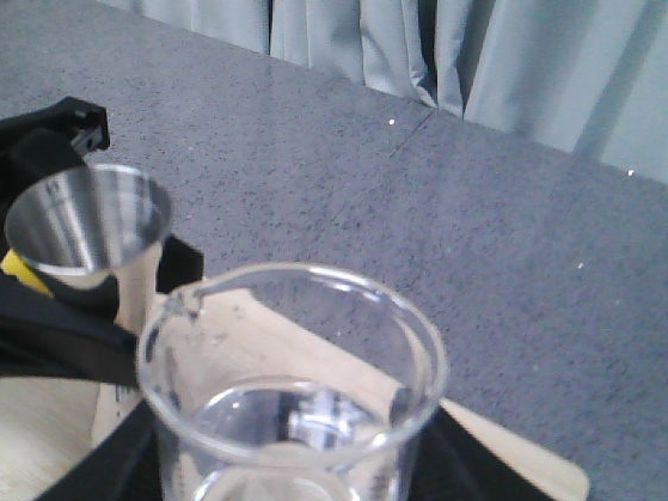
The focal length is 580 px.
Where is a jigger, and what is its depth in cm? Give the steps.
Pixel: (87, 226)
Edges: (18, 199), (158, 261)
Apparent span = sqrt((158 - 18)**2 + (261 - 199)**2) = 153 px
Physical span ~ 4.6 cm
Distance = focal length * physical span / apparent span = 580 * 4.6 / 153 = 17.4 cm
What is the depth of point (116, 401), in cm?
21.8
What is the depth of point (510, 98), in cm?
54.1
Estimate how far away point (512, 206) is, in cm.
47.9
